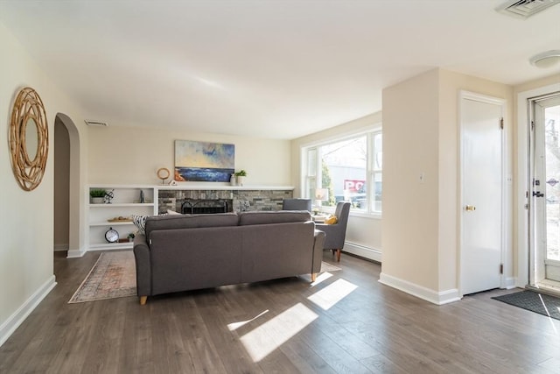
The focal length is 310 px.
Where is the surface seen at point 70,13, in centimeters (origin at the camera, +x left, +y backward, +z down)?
(154, -227, -128)

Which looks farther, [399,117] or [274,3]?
[399,117]

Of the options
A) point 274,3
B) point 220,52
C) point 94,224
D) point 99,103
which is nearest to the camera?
point 274,3

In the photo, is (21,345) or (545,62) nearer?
(21,345)

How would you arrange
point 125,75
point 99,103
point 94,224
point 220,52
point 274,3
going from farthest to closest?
point 94,224
point 99,103
point 125,75
point 220,52
point 274,3

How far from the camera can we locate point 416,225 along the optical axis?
3.43 metres

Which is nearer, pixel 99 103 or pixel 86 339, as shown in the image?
pixel 86 339

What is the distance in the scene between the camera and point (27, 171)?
286 centimetres

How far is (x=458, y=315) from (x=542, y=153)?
226 cm

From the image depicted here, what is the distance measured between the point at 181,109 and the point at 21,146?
2457mm

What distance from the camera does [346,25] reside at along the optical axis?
2.39 m

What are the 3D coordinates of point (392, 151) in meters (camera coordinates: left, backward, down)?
(-1.37, -3.75, -0.43)

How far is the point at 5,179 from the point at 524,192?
5.25m

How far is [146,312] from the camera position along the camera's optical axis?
291 cm

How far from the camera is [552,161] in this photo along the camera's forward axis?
11.6 ft

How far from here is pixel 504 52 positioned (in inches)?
112

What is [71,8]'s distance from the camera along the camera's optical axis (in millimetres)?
2201

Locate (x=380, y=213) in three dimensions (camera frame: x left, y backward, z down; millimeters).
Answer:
(-1649, -5066, 432)

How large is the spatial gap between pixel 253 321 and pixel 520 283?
3.25 meters

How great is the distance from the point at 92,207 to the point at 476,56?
6448mm

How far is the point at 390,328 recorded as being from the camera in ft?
8.48

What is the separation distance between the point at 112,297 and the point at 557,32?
15.7ft

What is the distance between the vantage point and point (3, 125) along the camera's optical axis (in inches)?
95.8
